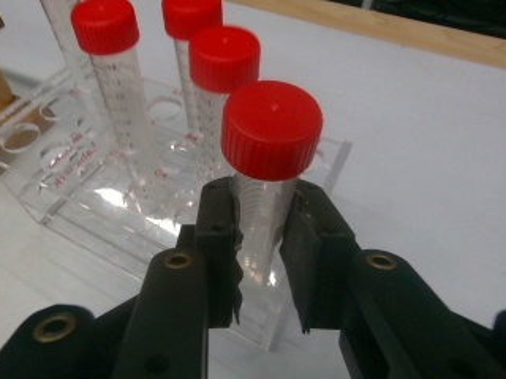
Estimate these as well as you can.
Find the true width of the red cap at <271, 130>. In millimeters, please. 15 millimeters
